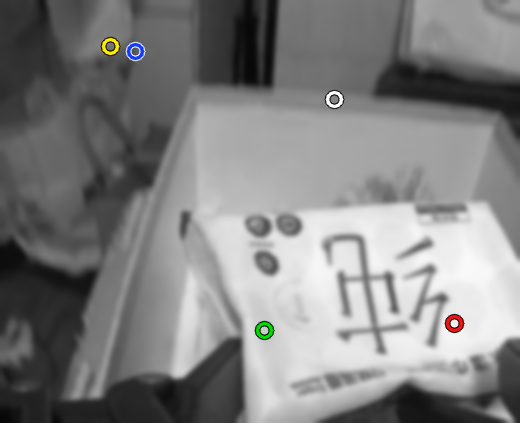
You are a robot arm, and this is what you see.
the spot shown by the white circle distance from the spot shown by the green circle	0.240m.
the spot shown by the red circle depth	0.150m.
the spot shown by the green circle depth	0.142m.
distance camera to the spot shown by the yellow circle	1.130m.
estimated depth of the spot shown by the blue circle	1.223m.
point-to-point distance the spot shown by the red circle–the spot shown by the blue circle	1.184m.
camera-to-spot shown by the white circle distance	0.356m.
